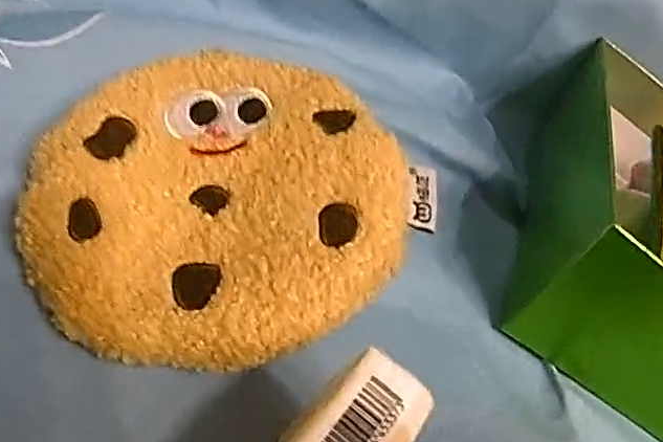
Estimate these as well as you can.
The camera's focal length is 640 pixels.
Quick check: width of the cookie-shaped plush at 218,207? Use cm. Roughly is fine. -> about 12cm
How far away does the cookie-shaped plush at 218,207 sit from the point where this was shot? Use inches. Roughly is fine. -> about 8in
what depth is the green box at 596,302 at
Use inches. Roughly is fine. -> about 9in
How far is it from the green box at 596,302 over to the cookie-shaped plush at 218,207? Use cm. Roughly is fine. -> about 15cm
